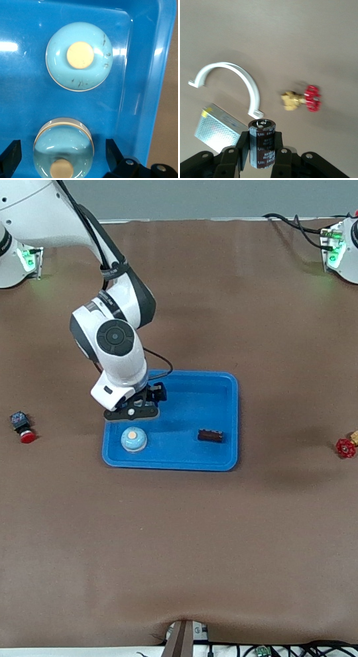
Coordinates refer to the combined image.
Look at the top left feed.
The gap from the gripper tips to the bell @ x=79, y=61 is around 10.1 cm.
